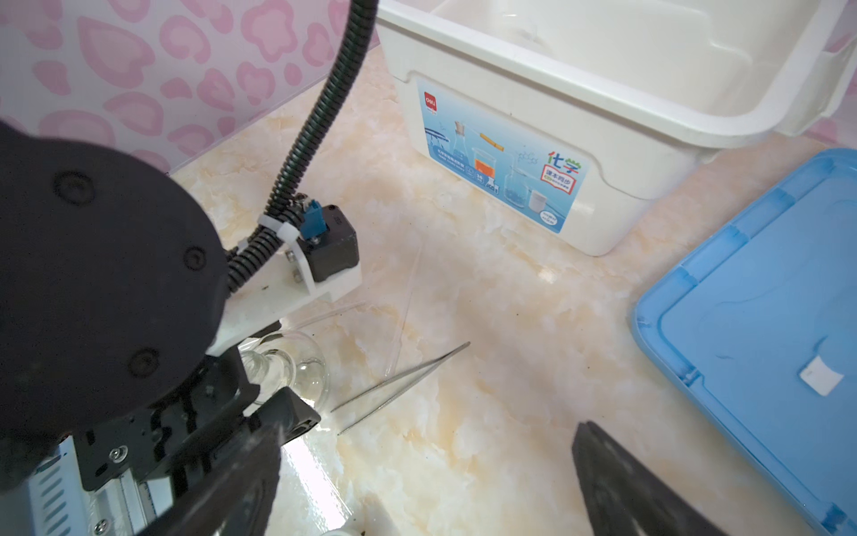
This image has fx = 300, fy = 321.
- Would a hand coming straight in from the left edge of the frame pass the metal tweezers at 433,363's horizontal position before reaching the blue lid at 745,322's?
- yes
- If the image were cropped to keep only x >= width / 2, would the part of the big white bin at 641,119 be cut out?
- no
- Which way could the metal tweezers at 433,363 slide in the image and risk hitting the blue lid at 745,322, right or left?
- right
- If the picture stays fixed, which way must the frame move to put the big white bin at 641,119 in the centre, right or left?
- right
